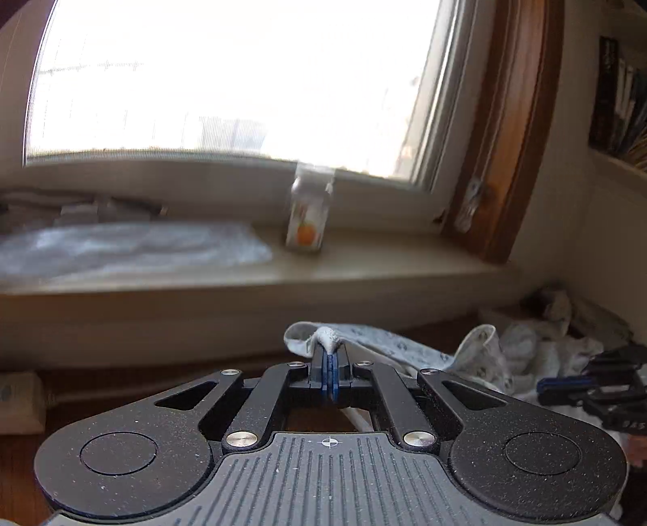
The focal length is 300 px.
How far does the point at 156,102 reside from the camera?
246 millimetres

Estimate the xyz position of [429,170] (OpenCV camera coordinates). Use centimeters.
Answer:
(16.8, -17.6, 46.0)

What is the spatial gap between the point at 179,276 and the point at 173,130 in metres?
0.182

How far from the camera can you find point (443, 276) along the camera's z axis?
0.354m

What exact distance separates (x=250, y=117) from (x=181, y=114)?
82mm

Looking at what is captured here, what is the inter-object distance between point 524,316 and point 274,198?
598 millimetres

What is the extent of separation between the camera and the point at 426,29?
34.3 centimetres

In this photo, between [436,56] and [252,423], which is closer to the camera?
[252,423]

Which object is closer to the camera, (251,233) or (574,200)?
(251,233)

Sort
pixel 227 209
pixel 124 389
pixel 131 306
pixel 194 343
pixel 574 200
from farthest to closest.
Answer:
pixel 574 200 → pixel 227 209 → pixel 194 343 → pixel 124 389 → pixel 131 306

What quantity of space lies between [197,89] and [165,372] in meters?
0.301

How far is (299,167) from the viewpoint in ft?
0.946

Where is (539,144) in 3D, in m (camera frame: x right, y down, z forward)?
(0.351, -0.220, 0.375)

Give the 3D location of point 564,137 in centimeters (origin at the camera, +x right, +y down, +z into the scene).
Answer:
(50.1, -29.6, 44.1)

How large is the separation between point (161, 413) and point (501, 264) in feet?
1.779

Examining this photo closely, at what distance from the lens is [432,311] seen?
451mm

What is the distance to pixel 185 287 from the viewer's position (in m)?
0.203

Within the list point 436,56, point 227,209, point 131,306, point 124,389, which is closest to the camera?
point 131,306

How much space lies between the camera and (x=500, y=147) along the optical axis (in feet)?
1.327

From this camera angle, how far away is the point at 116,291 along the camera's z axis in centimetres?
17.5

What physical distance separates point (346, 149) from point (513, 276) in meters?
0.370

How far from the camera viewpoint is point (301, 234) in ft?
0.982

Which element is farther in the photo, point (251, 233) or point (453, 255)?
point (453, 255)
